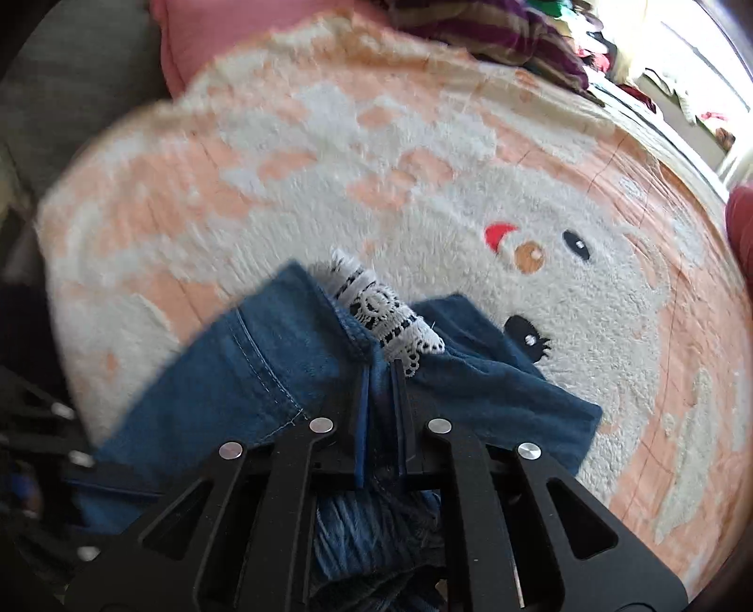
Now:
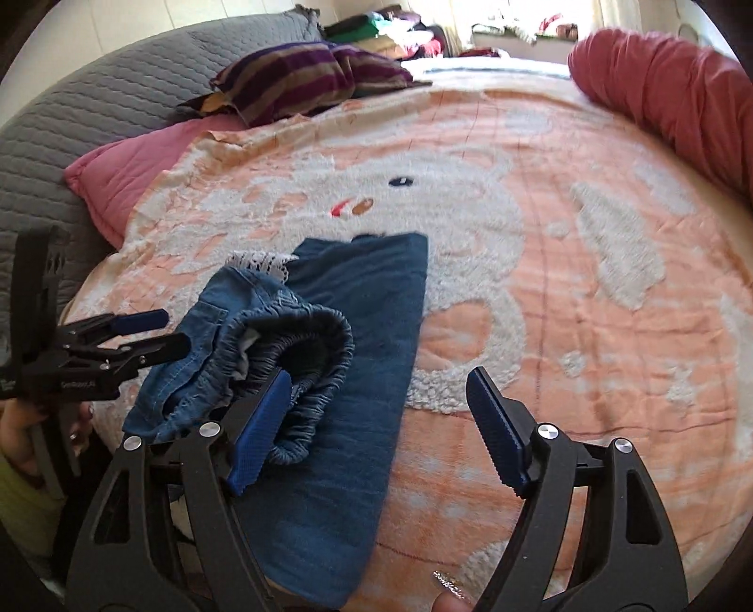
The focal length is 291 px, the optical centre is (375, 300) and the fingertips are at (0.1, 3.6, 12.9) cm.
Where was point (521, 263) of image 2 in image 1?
[631, 461]
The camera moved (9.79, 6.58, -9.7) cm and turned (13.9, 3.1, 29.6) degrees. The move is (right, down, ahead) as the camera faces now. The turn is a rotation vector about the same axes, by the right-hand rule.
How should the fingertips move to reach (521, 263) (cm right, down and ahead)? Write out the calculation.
Same point in image 1: (631, 461)
Lens distortion: too large to triangulate
Depth by eye ≈ 20.5 cm
Right of the camera ≈ 11.3 cm
Down from the camera ≈ -2.9 cm
Offset = (right, down, depth) − fingertips = (11.3, -2.9, 20.5) − (0.1, 3.6, 12.9) = (11.2, -6.5, 7.6) cm
Between the fingers? no
